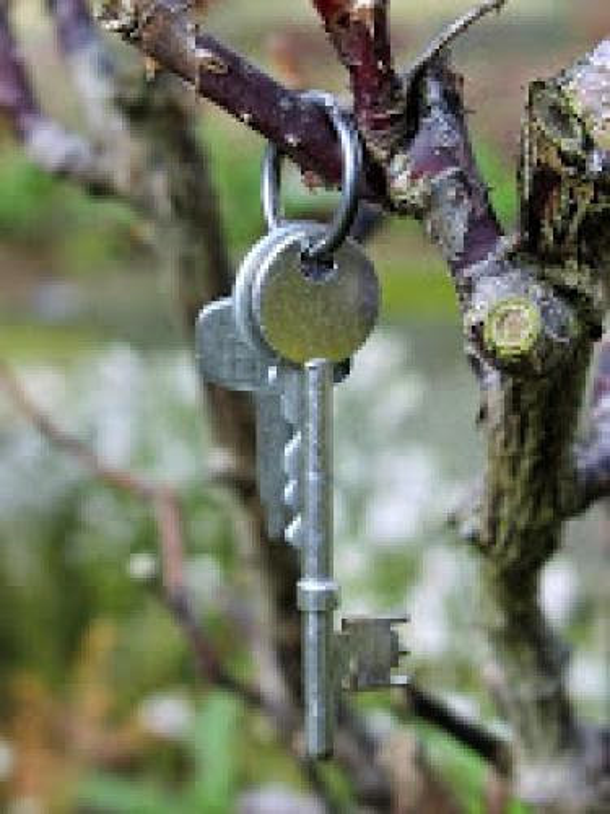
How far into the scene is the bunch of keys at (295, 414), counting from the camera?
42.9 centimetres.
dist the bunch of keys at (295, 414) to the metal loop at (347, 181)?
4.5 centimetres.
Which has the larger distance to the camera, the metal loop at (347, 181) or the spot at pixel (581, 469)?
The spot at pixel (581, 469).
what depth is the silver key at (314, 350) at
42.3 centimetres.
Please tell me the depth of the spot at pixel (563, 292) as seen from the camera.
38.7 centimetres.
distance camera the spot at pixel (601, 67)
37.4 centimetres.
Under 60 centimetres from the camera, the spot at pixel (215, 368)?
Yes.
